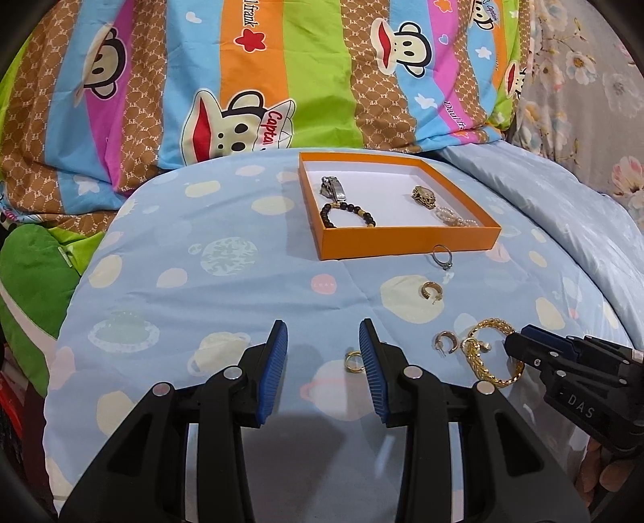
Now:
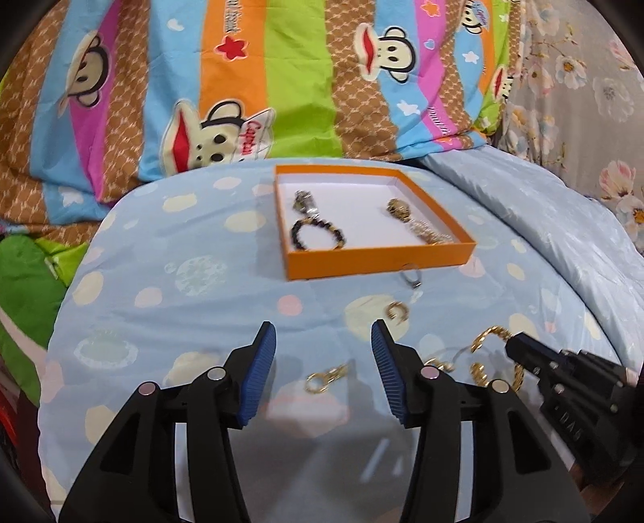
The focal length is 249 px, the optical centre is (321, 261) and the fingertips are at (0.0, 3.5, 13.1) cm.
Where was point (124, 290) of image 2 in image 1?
[145, 272]
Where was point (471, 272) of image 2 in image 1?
[497, 257]
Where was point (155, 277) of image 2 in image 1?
[178, 259]
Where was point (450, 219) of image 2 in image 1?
[474, 205]
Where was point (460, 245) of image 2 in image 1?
[487, 229]
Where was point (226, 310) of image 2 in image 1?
[257, 289]
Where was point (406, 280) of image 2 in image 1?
[437, 262]
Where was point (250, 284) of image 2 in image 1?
[282, 264]
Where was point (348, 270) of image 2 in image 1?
[381, 251]
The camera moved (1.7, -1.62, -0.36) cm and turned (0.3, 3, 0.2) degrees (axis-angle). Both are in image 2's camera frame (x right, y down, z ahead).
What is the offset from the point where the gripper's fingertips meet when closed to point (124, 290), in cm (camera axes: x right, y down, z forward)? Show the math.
Same point in image 1: (145, 272)
Lens distortion: too large to triangulate
Depth ≈ 17.7 cm
Right of the camera ≈ -18.5 cm
Down from the camera ≈ 2.8 cm
From the fingertips = (right, down, depth) - fingertips = (-18.5, 2.8, 17.7) - (0.0, 3.5, 13.1) = (-18.5, -0.7, 4.6) cm
Between the fingers? no
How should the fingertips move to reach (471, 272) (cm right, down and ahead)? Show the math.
Same point in image 1: (497, 257)
Lens distortion: too large to triangulate
Depth ≈ 24.4 cm
Right of the camera ≈ 16.9 cm
Down from the camera ≈ 1.3 cm
From the fingertips = (right, down, depth) - fingertips = (16.9, 1.3, 24.4) - (0.0, 3.5, 13.1) = (16.9, -2.2, 11.3) cm
Between the fingers? no
